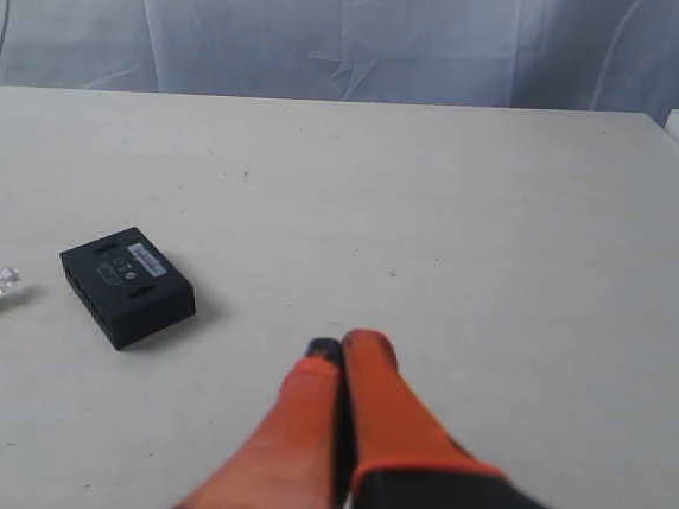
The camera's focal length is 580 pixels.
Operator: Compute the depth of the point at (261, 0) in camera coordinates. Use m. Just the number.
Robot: 0.740
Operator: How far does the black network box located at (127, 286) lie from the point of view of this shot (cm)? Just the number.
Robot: 36.6
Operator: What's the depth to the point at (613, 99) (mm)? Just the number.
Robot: 802
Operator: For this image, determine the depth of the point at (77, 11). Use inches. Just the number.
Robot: 29.9
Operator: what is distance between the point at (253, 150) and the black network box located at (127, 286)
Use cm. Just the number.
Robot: 24.7
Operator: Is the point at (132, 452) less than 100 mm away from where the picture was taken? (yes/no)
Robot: No
